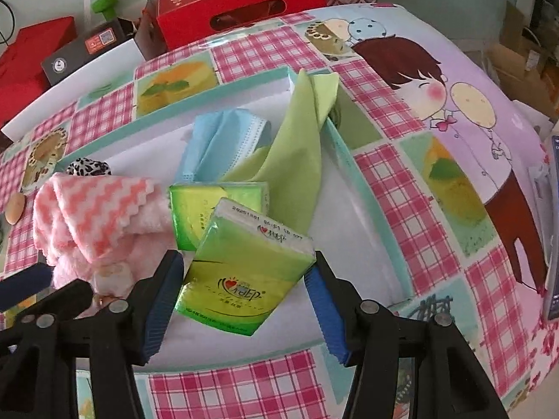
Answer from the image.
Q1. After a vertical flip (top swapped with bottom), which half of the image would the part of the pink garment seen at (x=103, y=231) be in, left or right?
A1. left

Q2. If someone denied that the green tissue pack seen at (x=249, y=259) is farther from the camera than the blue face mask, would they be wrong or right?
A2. right

